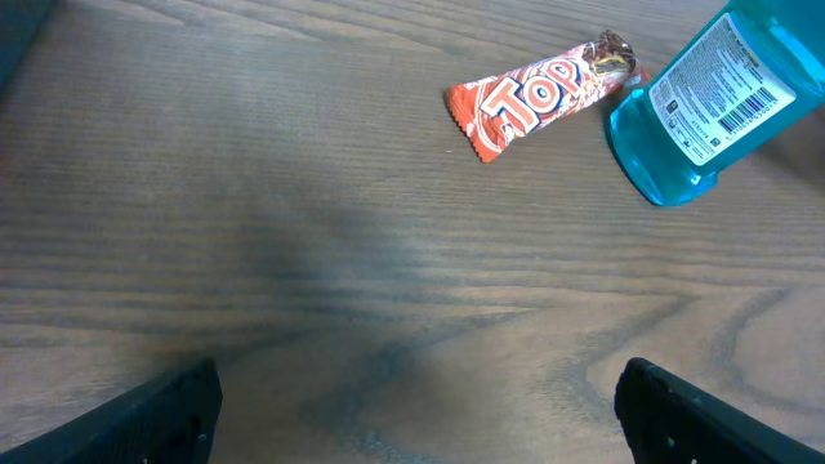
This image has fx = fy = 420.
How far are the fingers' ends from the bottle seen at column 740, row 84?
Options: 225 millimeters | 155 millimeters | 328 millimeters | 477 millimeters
225 millimeters
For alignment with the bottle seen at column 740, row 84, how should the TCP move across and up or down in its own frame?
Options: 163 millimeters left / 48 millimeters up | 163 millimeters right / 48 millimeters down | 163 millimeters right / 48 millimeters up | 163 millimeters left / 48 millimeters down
163 millimeters right / 48 millimeters up
